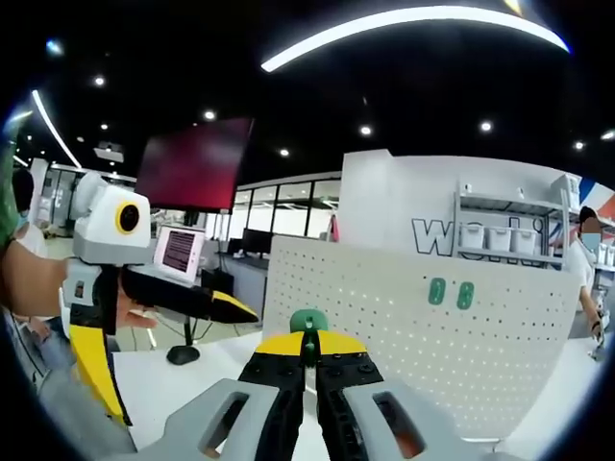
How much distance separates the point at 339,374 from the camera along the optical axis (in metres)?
0.063

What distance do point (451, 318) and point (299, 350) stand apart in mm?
296

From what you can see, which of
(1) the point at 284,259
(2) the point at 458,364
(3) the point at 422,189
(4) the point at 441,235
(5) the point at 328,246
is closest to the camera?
(2) the point at 458,364

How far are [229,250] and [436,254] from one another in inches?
113.54

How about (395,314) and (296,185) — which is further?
(296,185)

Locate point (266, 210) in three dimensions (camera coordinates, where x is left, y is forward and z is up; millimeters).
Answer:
(1100, 4982, 675)

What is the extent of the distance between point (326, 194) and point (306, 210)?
1.864 feet

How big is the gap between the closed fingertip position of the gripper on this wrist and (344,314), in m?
0.270

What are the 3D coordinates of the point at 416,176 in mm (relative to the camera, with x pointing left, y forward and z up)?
(-1480, 2477, 861)

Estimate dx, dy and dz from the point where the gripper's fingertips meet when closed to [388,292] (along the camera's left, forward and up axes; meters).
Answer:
(-0.124, 0.199, -0.040)

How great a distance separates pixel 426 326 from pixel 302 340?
283 millimetres

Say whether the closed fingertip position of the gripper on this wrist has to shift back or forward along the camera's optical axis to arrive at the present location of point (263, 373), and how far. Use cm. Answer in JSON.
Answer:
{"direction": "back", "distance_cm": 6.4}

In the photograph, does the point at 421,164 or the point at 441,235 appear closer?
the point at 441,235

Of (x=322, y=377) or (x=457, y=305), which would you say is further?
(x=457, y=305)

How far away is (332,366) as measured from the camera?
0.226ft

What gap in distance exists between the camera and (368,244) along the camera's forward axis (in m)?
2.675

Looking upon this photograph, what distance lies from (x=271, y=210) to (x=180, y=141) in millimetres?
4279

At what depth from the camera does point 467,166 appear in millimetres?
2027

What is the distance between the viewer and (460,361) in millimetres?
222

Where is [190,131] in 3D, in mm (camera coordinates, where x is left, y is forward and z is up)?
(487, 637, 434)

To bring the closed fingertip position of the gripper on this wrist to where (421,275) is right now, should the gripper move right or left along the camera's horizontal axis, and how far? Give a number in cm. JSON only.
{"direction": "right", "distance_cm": 17.0}

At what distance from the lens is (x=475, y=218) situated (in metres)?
1.940

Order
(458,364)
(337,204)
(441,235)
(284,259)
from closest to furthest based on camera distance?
(458,364) < (284,259) < (441,235) < (337,204)

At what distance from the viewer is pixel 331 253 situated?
0.408 meters

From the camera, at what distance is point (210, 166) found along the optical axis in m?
0.609

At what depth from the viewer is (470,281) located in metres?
0.240

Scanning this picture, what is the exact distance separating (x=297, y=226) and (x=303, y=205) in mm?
468
